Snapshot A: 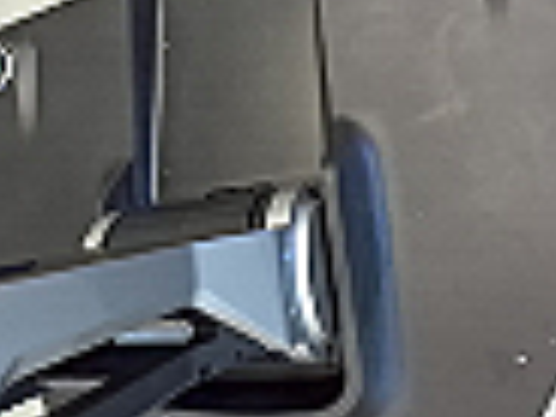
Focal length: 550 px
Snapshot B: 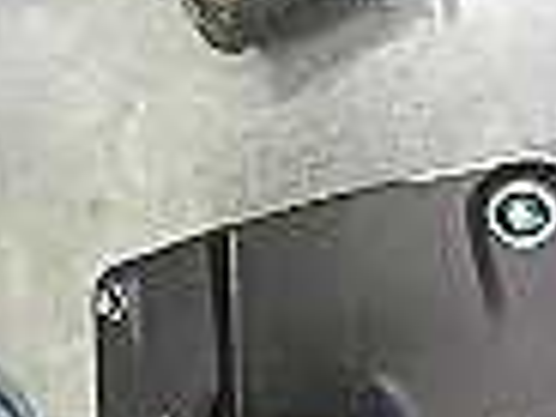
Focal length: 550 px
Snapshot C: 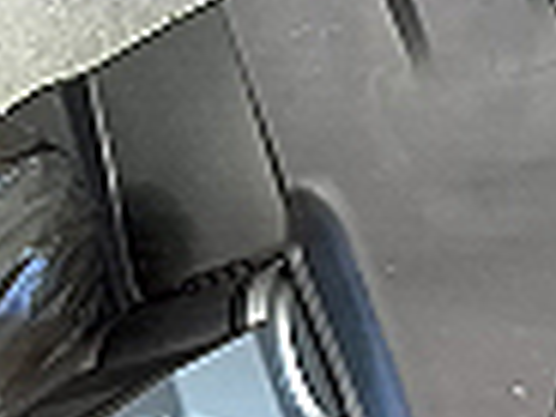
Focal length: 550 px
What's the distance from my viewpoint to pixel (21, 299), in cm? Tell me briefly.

It's 35.3 centimetres away.

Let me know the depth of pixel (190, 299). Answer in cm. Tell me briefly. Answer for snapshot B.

Maybe 69.0 centimetres.

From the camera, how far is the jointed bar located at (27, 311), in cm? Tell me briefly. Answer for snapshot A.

18.2 centimetres or so.

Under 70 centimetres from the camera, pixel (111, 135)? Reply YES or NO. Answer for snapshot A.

YES.

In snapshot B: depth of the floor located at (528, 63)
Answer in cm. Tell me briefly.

I'd say 73.6 centimetres.

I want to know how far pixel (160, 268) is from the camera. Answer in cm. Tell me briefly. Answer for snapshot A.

24.5 centimetres, roughly.

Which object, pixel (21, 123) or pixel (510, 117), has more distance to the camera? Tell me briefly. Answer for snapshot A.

The more distant is pixel (21, 123).

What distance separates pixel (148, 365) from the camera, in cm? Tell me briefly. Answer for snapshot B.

Maybe 71.5 centimetres.

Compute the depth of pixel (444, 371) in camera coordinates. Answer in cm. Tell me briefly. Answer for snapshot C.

That's 38.9 centimetres.

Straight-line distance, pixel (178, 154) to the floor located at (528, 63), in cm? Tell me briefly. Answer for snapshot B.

I'd say 62.4 centimetres.

